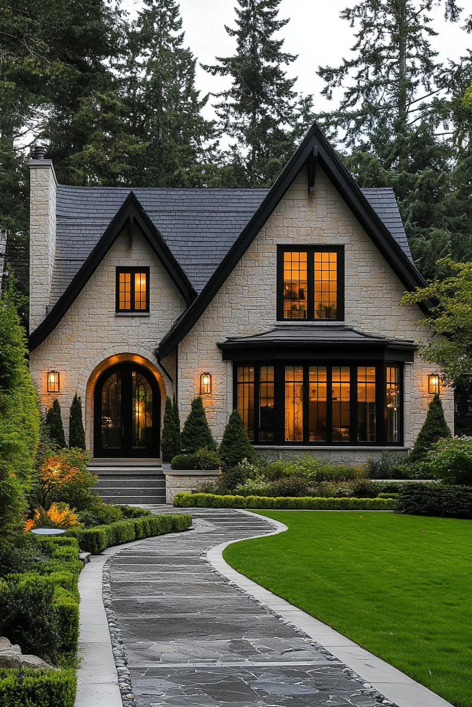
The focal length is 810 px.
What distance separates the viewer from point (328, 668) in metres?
6.02

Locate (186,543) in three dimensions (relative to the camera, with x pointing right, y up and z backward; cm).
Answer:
(-82, -313, -1336)

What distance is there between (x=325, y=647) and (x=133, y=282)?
729 inches

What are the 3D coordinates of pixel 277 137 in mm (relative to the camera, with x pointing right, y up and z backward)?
(2355, 12314, -46156)

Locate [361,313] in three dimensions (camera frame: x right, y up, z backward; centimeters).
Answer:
(360, 114, -2320)

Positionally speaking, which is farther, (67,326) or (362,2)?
(362,2)

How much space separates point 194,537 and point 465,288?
10506mm

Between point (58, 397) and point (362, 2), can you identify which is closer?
point (58, 397)

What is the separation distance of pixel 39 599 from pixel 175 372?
58.4 ft

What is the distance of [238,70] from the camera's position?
47.2 m

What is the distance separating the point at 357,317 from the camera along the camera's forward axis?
2319cm

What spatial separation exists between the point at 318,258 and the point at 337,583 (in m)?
14.9

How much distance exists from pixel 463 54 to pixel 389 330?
2578 centimetres

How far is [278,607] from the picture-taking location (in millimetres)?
8352

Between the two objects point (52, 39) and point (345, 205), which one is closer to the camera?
point (345, 205)

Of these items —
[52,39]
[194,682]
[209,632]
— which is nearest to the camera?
[194,682]

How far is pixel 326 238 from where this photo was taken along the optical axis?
23312mm

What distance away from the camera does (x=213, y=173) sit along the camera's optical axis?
42.0 meters

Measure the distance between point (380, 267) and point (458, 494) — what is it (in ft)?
25.8

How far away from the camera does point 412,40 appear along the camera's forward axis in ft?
142

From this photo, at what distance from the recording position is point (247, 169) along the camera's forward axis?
4688 cm

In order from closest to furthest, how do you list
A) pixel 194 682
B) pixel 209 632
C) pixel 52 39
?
pixel 194 682 → pixel 209 632 → pixel 52 39

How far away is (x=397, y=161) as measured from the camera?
1581 inches
